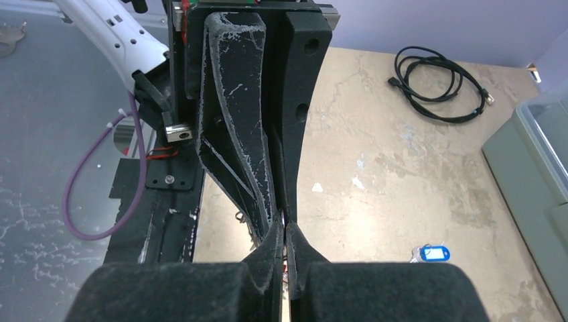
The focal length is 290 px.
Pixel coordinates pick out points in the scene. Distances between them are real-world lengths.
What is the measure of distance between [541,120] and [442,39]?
292mm

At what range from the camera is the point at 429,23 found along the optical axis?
23.93 inches

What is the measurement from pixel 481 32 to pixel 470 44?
3.1cm

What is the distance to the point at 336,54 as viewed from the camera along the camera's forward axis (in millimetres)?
628

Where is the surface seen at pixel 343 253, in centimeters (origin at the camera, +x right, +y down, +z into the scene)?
(7.9, 13.1, 42.8)

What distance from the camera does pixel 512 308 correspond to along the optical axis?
422 mm

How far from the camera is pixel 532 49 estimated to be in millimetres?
676

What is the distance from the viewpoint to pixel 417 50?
653 mm

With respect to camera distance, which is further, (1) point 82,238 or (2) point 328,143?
(2) point 328,143

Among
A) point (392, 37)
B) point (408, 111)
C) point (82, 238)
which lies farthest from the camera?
point (392, 37)

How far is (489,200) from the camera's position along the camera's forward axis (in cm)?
50.3

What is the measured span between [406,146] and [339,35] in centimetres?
28.2

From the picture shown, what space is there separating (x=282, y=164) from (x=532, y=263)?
521 mm

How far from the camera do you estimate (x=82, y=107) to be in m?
0.479

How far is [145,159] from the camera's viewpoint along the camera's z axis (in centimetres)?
43.5

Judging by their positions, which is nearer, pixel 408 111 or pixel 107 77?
pixel 107 77

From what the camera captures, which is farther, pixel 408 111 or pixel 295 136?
pixel 408 111

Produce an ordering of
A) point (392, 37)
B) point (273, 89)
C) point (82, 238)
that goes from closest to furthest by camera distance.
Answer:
point (273, 89) < point (82, 238) < point (392, 37)

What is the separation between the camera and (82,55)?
20.81 inches

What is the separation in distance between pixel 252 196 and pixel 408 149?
446 millimetres

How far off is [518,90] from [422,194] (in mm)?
393

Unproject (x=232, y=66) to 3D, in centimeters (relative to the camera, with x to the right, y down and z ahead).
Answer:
(-2.3, -4.0, 11.7)

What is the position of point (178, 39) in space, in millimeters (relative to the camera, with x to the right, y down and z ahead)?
(-48, -55, 126)
